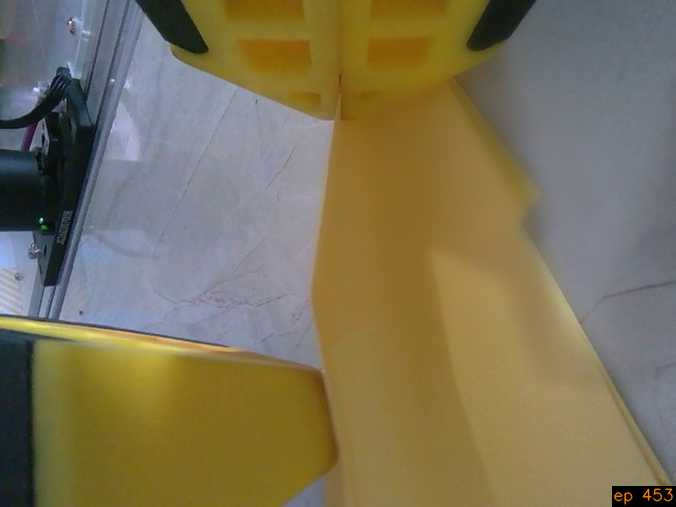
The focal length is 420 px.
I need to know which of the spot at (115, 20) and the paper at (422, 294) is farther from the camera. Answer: the spot at (115, 20)
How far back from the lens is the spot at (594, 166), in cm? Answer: 6.5 cm
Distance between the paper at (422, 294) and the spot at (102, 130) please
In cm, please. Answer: 25.0 cm
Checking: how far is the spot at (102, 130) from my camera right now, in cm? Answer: 25.4 cm
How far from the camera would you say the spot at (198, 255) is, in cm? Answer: 16.6 cm
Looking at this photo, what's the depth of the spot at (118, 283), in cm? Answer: 24.8 cm
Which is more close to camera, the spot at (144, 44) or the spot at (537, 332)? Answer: the spot at (537, 332)
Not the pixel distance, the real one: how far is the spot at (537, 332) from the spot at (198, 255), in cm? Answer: 13.2 cm
